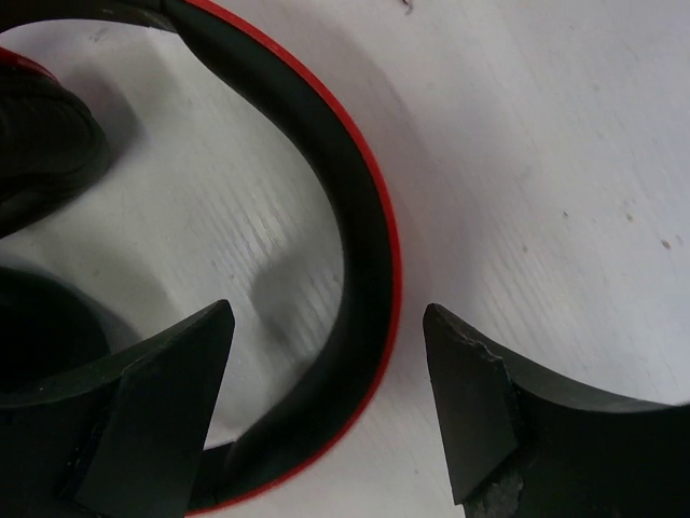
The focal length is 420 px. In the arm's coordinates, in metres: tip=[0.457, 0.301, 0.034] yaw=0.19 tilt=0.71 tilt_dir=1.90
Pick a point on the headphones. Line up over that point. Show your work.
Headphones: pixel (54, 146)
Spot straight below the gripper: (331, 304)
Gap right in the picture ~ -0.072 m
Gap up in the picture ~ 0.056 m
Picture right, in the arm's axes = (cos(yaw), sin(yaw)) = (cos(0.19), sin(0.19)) = (0.982, 0.189)
Picture up, in the arm's axes = (-sin(yaw), cos(yaw)) = (-0.189, 0.982)
Move = gap right * picture right + gap up * picture up = -0.072 * (0.982, 0.189) + 0.056 * (-0.189, 0.982) = (-0.081, 0.041) m
Goal = tip + move = (0.457, 0.301) + (-0.081, 0.041) = (0.376, 0.342) m
Distance to move = sqrt((-0.081)**2 + 0.041**2) = 0.091 m
Lined up to begin with (within 0.02 m)? 0.091 >= 0.02, so no
